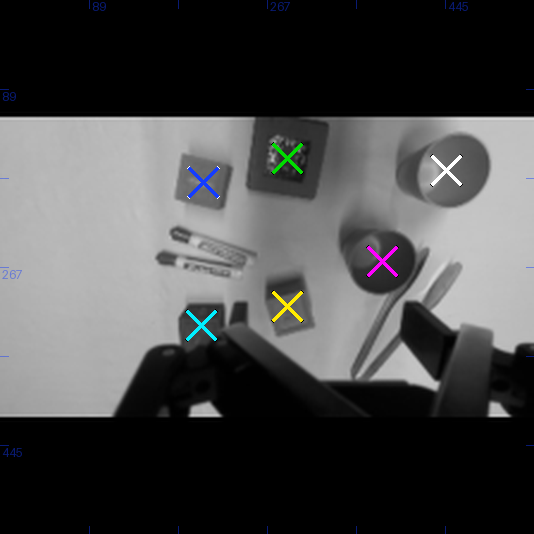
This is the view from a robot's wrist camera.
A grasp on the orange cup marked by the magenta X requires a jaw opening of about 92 mm.
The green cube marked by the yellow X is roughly 59 mm across.
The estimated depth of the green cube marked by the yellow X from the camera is 398 mm.
